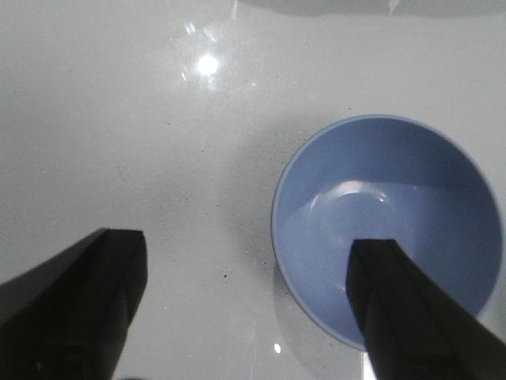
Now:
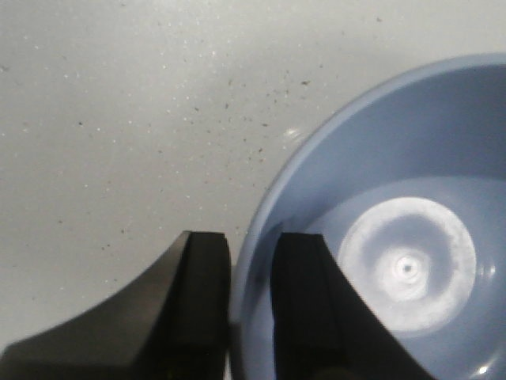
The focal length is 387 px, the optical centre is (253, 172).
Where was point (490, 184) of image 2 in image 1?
[411, 188]
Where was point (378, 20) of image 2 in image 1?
[351, 108]
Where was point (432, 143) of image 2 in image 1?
[377, 162]
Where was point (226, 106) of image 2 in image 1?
[274, 146]
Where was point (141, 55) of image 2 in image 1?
[232, 120]
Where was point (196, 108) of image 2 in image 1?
[259, 146]
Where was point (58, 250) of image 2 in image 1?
[184, 215]
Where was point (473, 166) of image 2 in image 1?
[401, 177]
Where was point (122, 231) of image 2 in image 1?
[218, 207]
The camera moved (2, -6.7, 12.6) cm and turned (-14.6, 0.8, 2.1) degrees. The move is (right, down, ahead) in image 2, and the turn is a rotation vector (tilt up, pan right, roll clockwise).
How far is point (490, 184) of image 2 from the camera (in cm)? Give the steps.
In image 1: (411, 188)
Lens distortion: small
Corrected for the turn = (411, 188) rotated by (14.6, -0.8, -2.1) degrees = (407, 82)
Shift in y = 82 − 184 = -102 px
Pixels from centre = 82 − 172 = -90 px
Depth = (focal length × move down − pixels from centre × move ahead) ÷ shift = (387 × (-6.7) − (-90) × 12.6) ÷ (-102) = (-2592.9 − (-1134)) ÷ (-102) = -1458.9 ÷ (-102) = 14.3 cm
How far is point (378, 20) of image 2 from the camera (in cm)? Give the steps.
In image 1: (351, 108)
Lens distortion: small
Corrected for the turn = (351, 108) rotated by (14.6, -0.8, -2.1) degrees = (348, -4)
Shift in x = 348 − 378 = -30 px
Pixels from centre = 348 − 253 = 95 px
Depth = (focal length × move right − pixels from centre × move ahead) ÷ shift = (387 × 2 − 95 × 12.6) ÷ (-30) = (774 − 1197) ÷ (-30) = -423 ÷ (-30) = 14.1 cm
